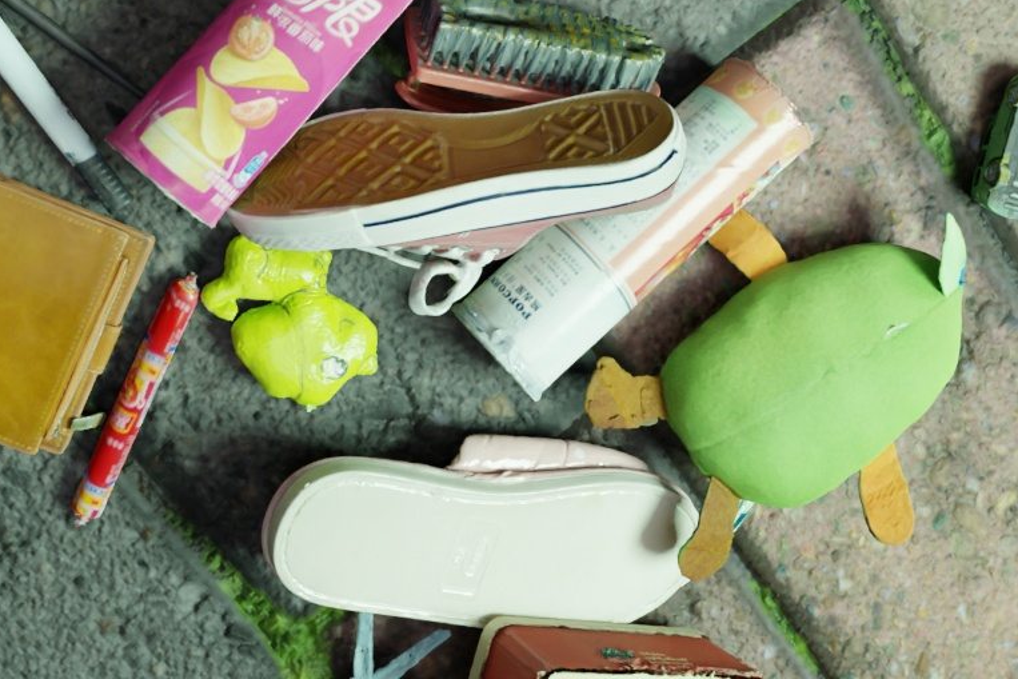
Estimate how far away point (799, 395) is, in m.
0.673
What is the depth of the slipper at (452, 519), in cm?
70.6
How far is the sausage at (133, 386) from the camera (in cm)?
66.5
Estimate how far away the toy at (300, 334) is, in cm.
67.3
